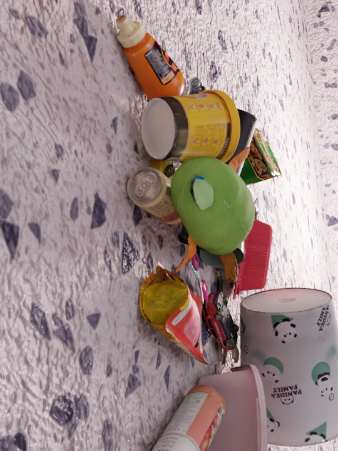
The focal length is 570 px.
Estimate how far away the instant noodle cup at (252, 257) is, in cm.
120.1
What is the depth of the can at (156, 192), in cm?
85.2
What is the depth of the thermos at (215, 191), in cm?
97.2
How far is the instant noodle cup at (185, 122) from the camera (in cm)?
88.1
